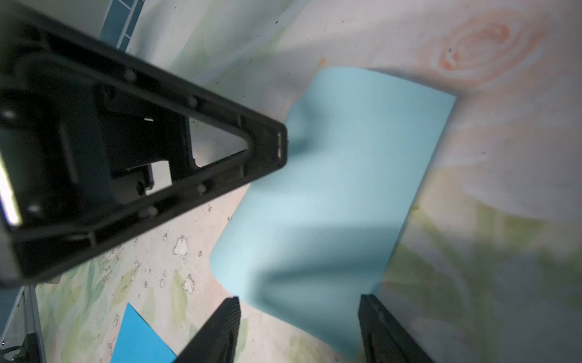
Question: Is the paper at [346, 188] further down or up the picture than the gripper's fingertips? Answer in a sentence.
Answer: In the picture, the paper at [346, 188] appears further up.

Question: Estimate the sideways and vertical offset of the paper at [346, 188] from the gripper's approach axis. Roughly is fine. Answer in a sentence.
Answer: In the gripper's own frame, pointing the fingers straight at the paper at [346, 188] calls for a shift of 3cm right and 4cm up.

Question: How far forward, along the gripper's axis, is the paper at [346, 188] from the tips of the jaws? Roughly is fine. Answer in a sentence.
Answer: Counting only the direction the gripper points, the paper at [346, 188] is ahead of the jaw tips by 4cm.

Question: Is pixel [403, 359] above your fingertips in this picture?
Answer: No.

